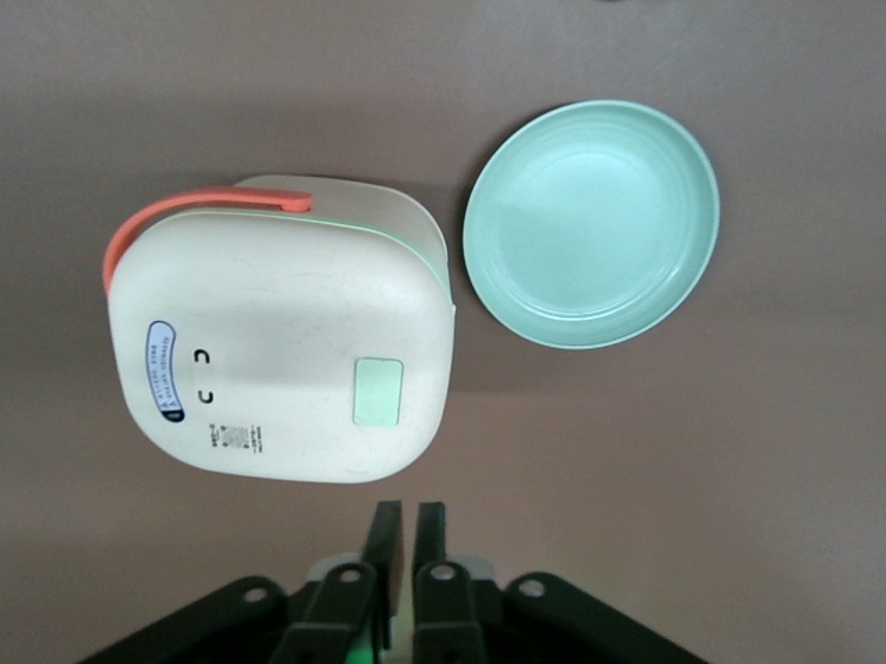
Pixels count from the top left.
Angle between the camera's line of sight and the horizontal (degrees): 64 deg
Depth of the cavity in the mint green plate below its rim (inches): 0.7 inches
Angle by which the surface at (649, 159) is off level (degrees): 15 deg
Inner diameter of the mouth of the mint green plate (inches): 7.5 inches
